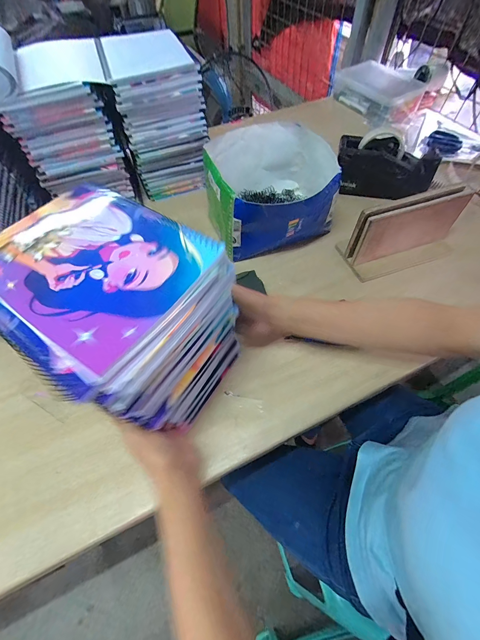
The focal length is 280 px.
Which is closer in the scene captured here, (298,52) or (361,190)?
(361,190)

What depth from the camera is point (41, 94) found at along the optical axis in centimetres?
44.1

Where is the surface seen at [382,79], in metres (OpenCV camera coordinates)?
(0.459, -0.772, 0.888)

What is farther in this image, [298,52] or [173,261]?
[298,52]

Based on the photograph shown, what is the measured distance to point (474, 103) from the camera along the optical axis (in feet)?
2.835

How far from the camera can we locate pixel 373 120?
2.825 feet

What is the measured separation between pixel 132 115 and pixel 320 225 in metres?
0.405

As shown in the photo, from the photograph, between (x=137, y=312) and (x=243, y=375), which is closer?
(x=137, y=312)

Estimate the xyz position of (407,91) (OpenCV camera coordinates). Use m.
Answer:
(0.538, -0.731, 0.887)

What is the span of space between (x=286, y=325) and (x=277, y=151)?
0.422 metres

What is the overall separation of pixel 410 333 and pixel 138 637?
54.48 inches

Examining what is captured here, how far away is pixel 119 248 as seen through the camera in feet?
0.809

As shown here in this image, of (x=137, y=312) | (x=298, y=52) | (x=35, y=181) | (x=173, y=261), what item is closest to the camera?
(x=137, y=312)

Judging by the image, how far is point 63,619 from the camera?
0.960m

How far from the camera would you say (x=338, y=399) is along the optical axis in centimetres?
40.2

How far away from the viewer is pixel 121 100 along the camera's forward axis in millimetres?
484

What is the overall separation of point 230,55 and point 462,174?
185.4cm

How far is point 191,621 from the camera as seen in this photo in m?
0.231

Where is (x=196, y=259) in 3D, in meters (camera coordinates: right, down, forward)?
(-0.037, -0.051, 0.234)

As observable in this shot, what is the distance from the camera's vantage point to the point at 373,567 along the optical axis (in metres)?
0.366

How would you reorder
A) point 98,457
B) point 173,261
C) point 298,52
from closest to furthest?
point 173,261 → point 98,457 → point 298,52

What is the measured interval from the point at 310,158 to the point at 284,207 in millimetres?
216

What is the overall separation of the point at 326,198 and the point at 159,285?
367 mm
